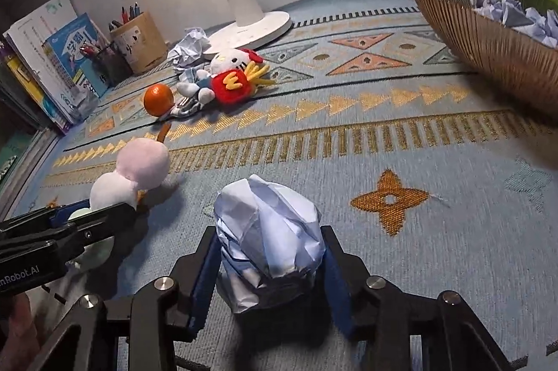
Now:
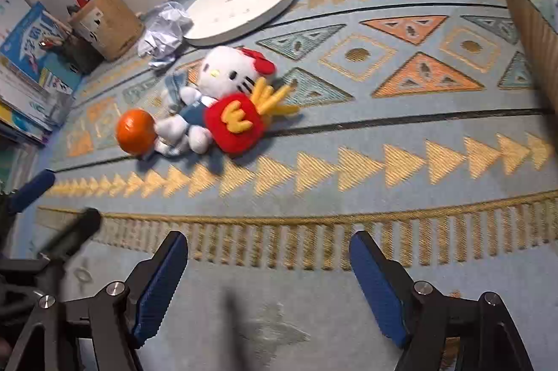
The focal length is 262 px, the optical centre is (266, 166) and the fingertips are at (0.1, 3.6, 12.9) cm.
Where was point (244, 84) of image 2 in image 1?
[240, 66]
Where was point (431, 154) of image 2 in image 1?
[364, 97]
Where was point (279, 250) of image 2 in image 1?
[248, 155]
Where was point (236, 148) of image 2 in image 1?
[229, 100]
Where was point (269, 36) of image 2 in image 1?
[264, 52]
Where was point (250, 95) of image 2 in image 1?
[244, 70]
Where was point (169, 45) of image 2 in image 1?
[191, 57]
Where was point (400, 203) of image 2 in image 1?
[338, 122]
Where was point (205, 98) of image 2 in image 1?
[213, 75]
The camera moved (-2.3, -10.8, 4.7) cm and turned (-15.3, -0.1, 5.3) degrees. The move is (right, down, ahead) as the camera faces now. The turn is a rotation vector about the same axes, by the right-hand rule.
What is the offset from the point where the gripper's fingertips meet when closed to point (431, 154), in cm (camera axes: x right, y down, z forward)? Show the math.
Match in image 1: (364, 97)
Lens distortion: large, but it mostly cancels out here
With the camera's turn undone = (364, 97) rotated by (15.3, 0.1, -5.3) degrees = (365, 4)
Parallax in y = 4 − 154 = -150 px
Pixels from centre = 4 − 166 = -162 px
Depth = (focal length × move down − pixels from centre × move ahead) ÷ parallax = (262 × (-10.8) − (-162) × 4.7) ÷ (-150) = (-2829.6 − (-761.4)) ÷ (-150) = -2068.2 ÷ (-150) = 13.8 cm
Right of the camera ≈ 10.1 cm
Down from the camera ≈ -0.7 cm
Offset = (right, down, depth) − fingertips = (10.1, -0.7, 13.8) − (0.1, 3.6, 12.9) = (10.0, -4.3, 0.9) cm
Would closing now pinch that exact spot? no
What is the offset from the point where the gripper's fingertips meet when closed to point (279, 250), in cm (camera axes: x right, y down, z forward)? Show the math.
Match in image 1: (248, 155)
Lens distortion: small
With the camera's turn undone = (248, 155) rotated by (15.3, 0.1, -5.3) degrees = (243, 84)
Parallax in y = 84 − 250 = -166 px
Pixels from centre = 84 − 166 = -82 px
Depth = (focal length × move down − pixels from centre × move ahead) ÷ parallax = (262 × (-10.8) − (-82) × 4.7) ÷ (-166) = (-2829.6 − (-385.4)) ÷ (-166) = -2444.2 ÷ (-166) = 14.7 cm
Right of the camera ≈ 0.7 cm
Down from the camera ≈ 4.9 cm
Offset = (right, down, depth) − fingertips = (0.7, 4.9, 14.7) − (0.1, 3.6, 12.9) = (0.6, 1.3, 1.8) cm
Would closing now pinch that exact spot? maybe
